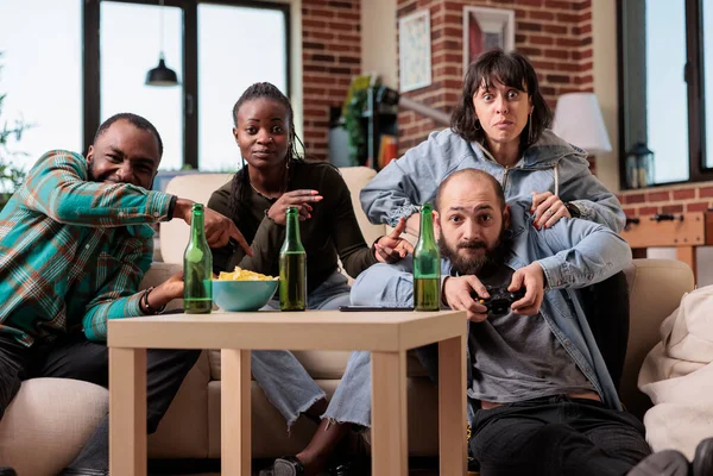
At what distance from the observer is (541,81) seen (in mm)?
5625

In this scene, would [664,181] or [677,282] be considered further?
[664,181]

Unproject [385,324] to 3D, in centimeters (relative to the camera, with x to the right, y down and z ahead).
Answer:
(4, 13, 139)

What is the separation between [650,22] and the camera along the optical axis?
5508 mm

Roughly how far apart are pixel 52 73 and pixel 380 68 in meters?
2.23

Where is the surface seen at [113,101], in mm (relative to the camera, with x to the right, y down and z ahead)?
(-1675, -938, 6371)

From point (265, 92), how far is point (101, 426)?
38.1 inches

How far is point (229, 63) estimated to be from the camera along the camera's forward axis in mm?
6699

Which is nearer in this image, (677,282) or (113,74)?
(677,282)

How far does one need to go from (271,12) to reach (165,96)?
1.01m

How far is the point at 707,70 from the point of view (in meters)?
5.10

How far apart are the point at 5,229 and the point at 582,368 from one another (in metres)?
1.34

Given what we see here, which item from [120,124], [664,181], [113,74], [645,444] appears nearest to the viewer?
[645,444]

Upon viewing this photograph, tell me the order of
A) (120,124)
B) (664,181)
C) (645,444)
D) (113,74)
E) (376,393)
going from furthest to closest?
(113,74)
(664,181)
(120,124)
(645,444)
(376,393)

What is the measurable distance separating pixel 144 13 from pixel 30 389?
490cm

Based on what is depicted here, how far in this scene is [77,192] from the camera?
2029 mm

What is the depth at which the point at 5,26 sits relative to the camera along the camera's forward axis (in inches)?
244

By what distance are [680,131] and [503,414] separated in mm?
3821

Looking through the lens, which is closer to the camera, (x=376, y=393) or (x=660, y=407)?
(x=376, y=393)

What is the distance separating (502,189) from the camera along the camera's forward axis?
2.11 metres

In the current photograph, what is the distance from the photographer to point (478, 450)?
1.86 metres

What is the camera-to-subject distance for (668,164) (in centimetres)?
532

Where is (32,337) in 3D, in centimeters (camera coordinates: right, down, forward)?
(-74, 23, 211)
